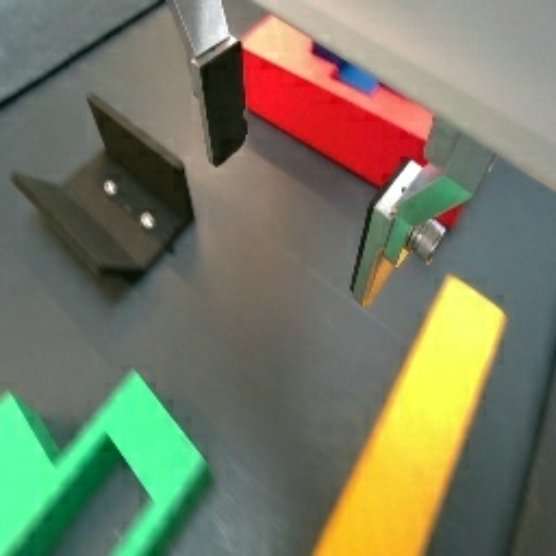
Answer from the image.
Q1. What's farther from the viewpoint: the point at column 494, row 181 or the point at column 296, row 489?
A1. the point at column 494, row 181

Q2. What's farther from the viewpoint: the point at column 411, row 140 or the point at column 190, row 181?
A2. the point at column 190, row 181

Q3. What's farther from the viewpoint: the point at column 318, row 322 or the point at column 324, row 94?
A3. the point at column 324, row 94

Q4. From the camera, how far is the point at column 318, row 179?
A4. about 31.8 centimeters

Q5. If you measured straight from the point at column 411, row 140 to the point at column 296, row 489 with a ruler, what would you get?
A5. about 21.0 centimeters

Q6. How far apart, point to point, are the point at column 494, row 181 and the point at column 318, row 322?
A6. about 20.7 centimeters

Q7. Quick check: how far is the point at column 190, row 181 from the point at column 324, row 94?
A7. about 13.6 centimeters

